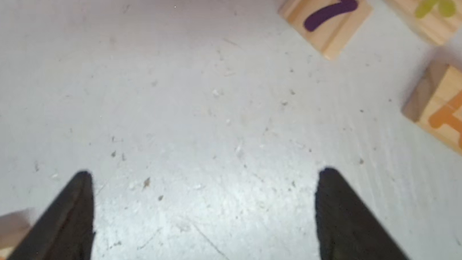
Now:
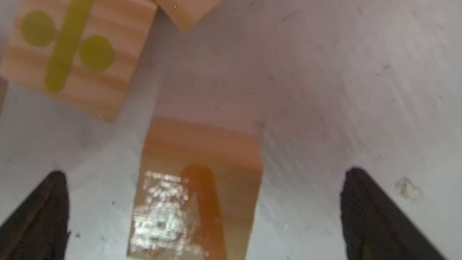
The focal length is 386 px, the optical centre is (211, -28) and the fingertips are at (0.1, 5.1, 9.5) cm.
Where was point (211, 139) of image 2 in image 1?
out of view
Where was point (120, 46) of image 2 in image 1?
[459, 9]
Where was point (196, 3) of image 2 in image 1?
out of view
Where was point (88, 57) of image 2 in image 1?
[441, 7]
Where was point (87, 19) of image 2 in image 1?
out of view
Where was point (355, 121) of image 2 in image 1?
out of view
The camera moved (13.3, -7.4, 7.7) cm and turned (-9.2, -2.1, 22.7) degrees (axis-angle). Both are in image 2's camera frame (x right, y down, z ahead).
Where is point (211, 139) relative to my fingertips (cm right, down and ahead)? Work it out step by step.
Match in image 1: out of view, so can't triangulate
Depth ≈ 10.1 cm
Right of the camera ≈ 0.0 cm
Down from the camera ≈ 4.1 cm
Offset = (right, down, depth) - fingertips = (0.0, 4.1, 10.1) - (0.1, 5.1, 9.5) = (-0.1, -1.0, 0.6) cm
Between the fingers? maybe
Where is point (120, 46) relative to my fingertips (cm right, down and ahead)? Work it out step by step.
Match in image 1: (459, 9)
Lens distortion: small
Without the rotation = (459, 9) rotated by (9.2, 2.1, -22.7) degrees = (466, -157)
Parallax in x = 466 - 120 = 346 px
Pixels from centre = 466 - 211 = 255 px
Depth = (focal length * move right - pixels from centre * move ahead) / parallax = (386 * 13.3 - 255 * 7.7) / 346 = (5133.8 - 1963.5) / 346 = 3170.3 / 346 = 9.2 cm
Right of the camera ≈ -2.2 cm
Down from the camera ≈ 1.6 cm
Offset = (right, down, depth) - fingertips = (-2.2, 1.6, 9.2) - (0.1, 5.1, 9.5) = (-2.3, -3.5, -0.3) cm
Between the fingers? no
